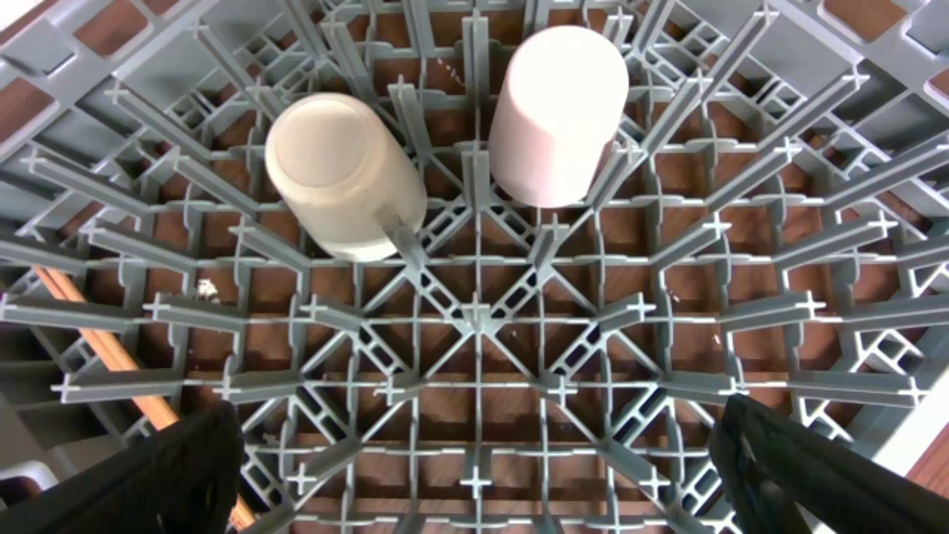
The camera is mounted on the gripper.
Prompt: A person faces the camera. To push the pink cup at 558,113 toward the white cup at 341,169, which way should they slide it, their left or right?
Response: Right

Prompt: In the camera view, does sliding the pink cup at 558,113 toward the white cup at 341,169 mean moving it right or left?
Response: Left

